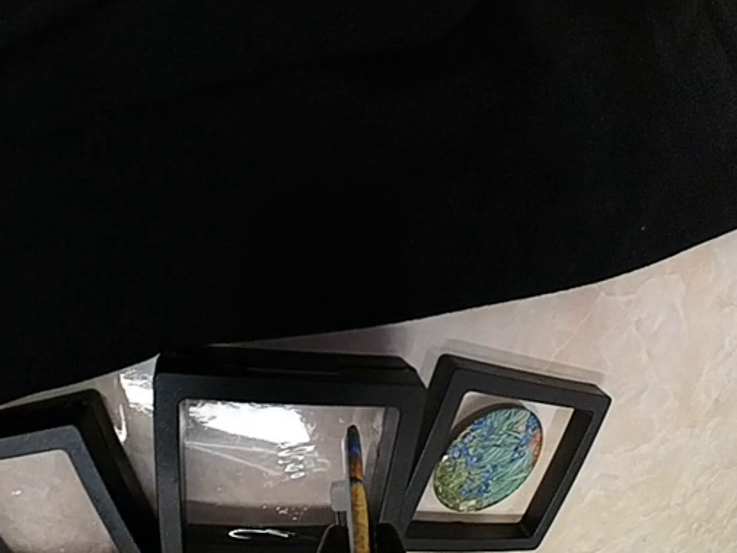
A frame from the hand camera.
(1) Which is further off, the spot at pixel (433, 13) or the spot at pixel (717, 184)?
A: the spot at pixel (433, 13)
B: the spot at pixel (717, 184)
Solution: B
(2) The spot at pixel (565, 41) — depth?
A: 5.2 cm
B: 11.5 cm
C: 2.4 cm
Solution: B
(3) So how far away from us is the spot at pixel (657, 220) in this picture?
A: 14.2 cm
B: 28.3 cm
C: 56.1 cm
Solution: A
